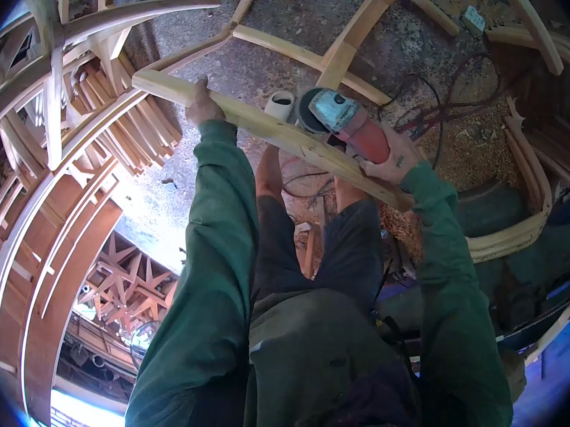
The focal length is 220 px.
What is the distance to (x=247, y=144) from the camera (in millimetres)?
1028

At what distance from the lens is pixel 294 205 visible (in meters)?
1.311

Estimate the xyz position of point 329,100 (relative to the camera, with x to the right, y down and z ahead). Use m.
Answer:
(0.075, -0.189, 0.326)

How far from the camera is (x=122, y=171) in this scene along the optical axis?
137.2 centimetres

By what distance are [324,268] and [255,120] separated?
400mm

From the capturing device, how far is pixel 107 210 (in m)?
1.789

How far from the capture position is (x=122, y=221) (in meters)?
1.944

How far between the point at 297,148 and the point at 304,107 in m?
0.082

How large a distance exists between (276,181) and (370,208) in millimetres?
316

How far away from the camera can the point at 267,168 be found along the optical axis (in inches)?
29.50

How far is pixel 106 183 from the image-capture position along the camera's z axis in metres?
1.528

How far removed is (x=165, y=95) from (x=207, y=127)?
0.134 metres

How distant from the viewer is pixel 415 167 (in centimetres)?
30.8

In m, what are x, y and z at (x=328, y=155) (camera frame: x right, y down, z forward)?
(0.085, -0.112, 0.408)

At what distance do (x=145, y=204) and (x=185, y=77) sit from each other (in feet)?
4.093

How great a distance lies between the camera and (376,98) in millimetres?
694

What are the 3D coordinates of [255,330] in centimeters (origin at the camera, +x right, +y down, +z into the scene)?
(-6.1, 24.1, 40.4)

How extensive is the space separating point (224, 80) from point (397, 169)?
814 millimetres
